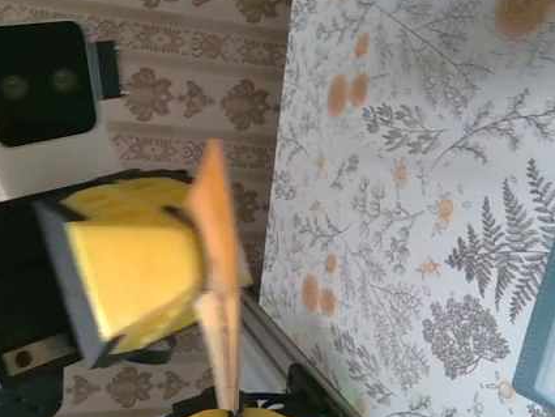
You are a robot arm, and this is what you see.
1. Estimate the distance from the camera to the point at 273,13.
roughly 0.709 m
2. The card located at 221,255 — depth?
roughly 0.123 m
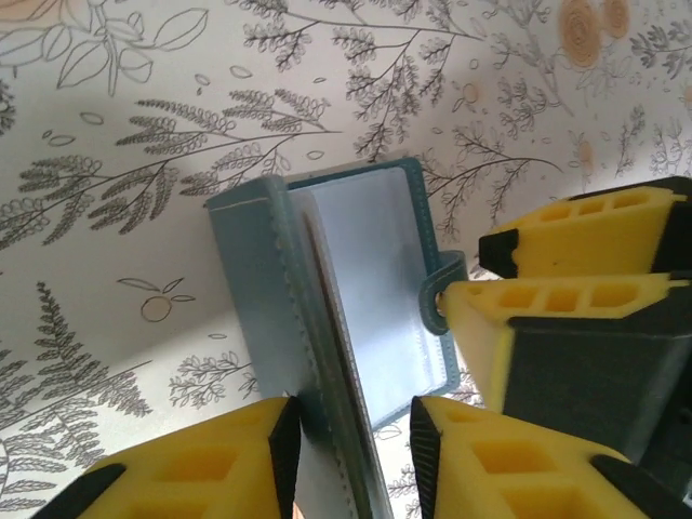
3. Estimate the distance from the camera to the point at 402,186.
roughly 0.170 m
4. The holder located at 324,281 — depth?
roughly 0.082 m
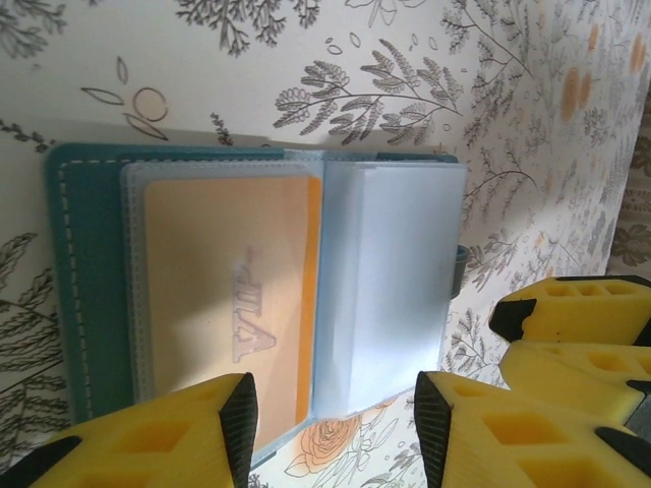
5. Estimate the distance from the camera to the point at 312,322.
roughly 0.131 m
6. The point at 69,413 — depth?
roughly 0.090 m
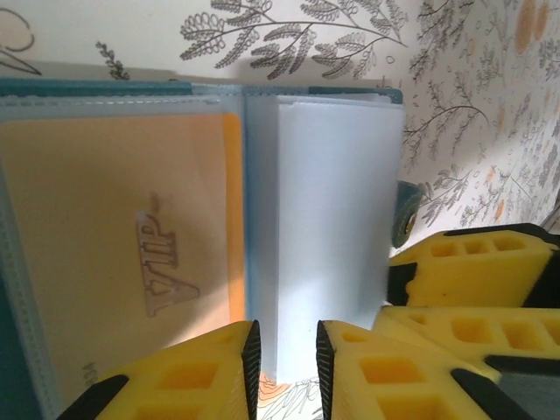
7. Estimate the distance from the camera to the point at 488,32.
roughly 0.211 m
8. The orange card located at 104,255 — depth?
roughly 0.076 m
